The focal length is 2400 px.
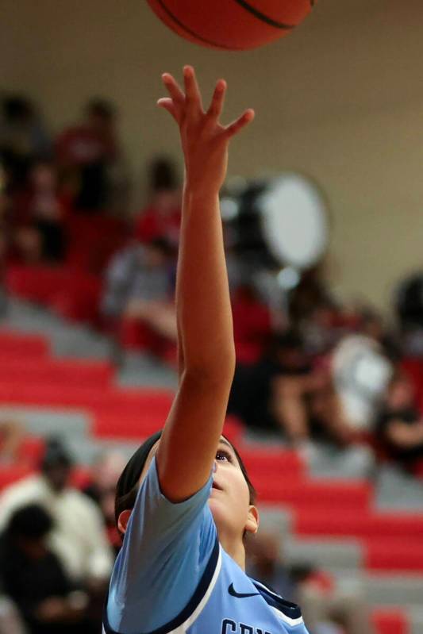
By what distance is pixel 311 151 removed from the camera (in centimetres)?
2221

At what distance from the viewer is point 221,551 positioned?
3621 mm

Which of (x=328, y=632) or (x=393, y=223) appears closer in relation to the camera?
(x=328, y=632)

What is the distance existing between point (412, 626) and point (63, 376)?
3606 millimetres

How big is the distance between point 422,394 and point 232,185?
7.68ft

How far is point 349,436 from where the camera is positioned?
642 inches

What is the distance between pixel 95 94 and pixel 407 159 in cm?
363

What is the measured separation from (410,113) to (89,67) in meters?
3.77

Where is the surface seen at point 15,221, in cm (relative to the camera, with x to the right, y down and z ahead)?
(-156, -76, 1915)

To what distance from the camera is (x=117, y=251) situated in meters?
20.5

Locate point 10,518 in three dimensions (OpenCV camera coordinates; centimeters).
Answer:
(-87, 87, 1037)

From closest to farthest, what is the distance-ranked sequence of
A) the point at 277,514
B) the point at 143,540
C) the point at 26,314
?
the point at 143,540 → the point at 277,514 → the point at 26,314

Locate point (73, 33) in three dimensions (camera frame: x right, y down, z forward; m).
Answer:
(-1.35, -2.78, 23.57)

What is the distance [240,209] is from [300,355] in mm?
2000

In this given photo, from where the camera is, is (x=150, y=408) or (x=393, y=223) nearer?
(x=150, y=408)

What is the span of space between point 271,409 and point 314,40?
701cm

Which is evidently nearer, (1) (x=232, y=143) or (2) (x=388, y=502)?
(2) (x=388, y=502)

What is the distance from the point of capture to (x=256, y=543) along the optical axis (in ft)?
36.0

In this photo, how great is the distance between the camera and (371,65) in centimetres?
2167

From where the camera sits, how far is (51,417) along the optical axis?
14.8 m

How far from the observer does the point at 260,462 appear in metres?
15.1

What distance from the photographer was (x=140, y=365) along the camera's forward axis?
17016mm

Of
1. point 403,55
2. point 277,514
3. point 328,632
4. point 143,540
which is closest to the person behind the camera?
point 143,540
